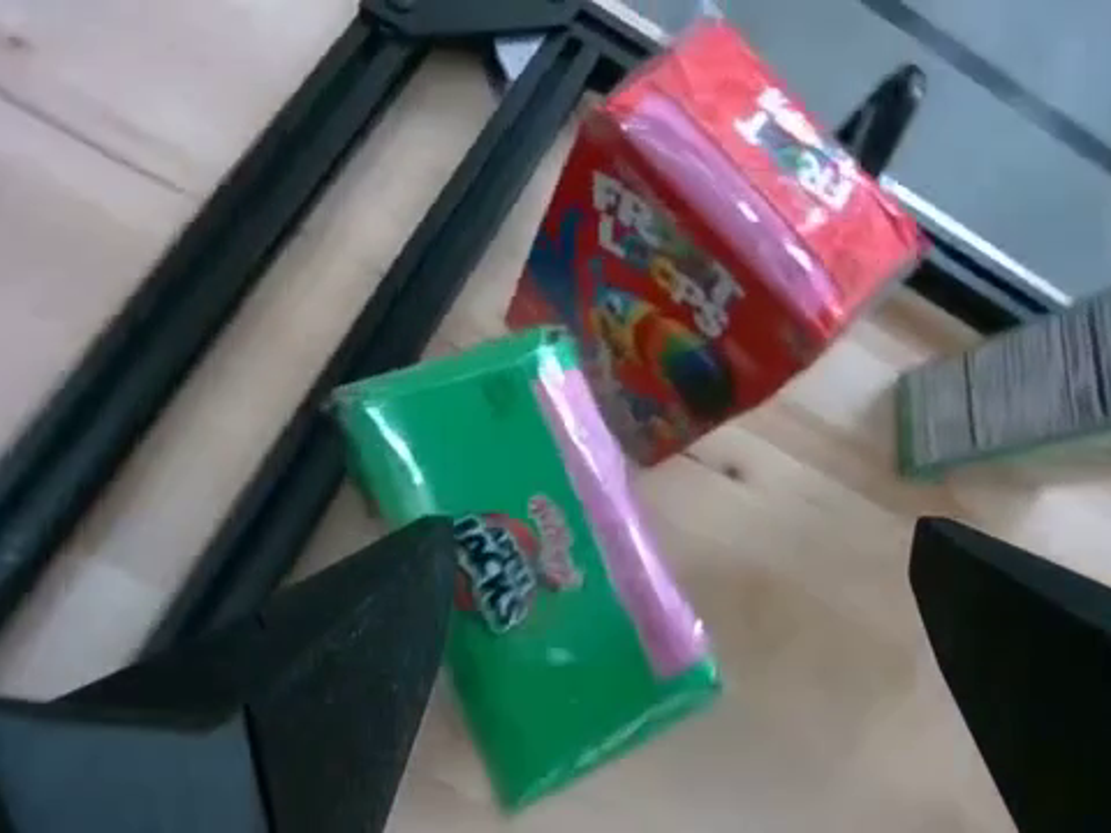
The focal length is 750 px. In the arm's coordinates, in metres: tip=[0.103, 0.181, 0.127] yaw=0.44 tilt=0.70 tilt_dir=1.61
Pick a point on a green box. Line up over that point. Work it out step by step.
Green box: at (540, 556)
Spot straight below the gripper: (647, 567)
Error right in the picture ≈ -0.018 m
Error up in the picture ≈ 0.001 m
Picture right, in the arm's axes = (cos(yaw), sin(yaw)) = (cos(0.44), sin(0.44)) = (0.905, 0.426)
Picture up, in the arm's axes = (-sin(yaw), cos(yaw)) = (-0.426, 0.905)
Move = error right × picture right + error up × picture up = -0.018 × (0.905, 0.426) + 0.001 × (-0.426, 0.905) = (-0.017, -0.007) m
Target = tip + move = (0.103, 0.181) + (-0.017, -0.007) = (0.086, 0.174) m
Length of the move = √((-0.017)² + (-0.007)²) = 0.018 m
Already lined up (within 0.02 m)? 0.018 < 0.02, so yes
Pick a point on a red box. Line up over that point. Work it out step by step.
Red box: at (702, 241)
Spot straight below the gripper: (647, 567)
Error right in the picture ≈ 0.016 m
Error up in the picture ≈ 0.070 m
Picture right, in the arm's axes = (cos(yaw), sin(yaw)) = (cos(0.44), sin(0.44)) = (0.905, 0.426)
Picture up, in the arm's axes = (-sin(yaw), cos(yaw)) = (-0.426, 0.905)
Move = error right × picture right + error up × picture up = 0.016 × (0.905, 0.426) + 0.070 × (-0.426, 0.905) = (-0.015, 0.070) m
Target = tip + move = (0.103, 0.181) + (-0.015, 0.070) = (0.088, 0.251) m
Length of the move = √((-0.015)² + 0.070²) = 0.072 m
Already lined up (within 0.02 m)? 0.072 ≥ 0.02, so no
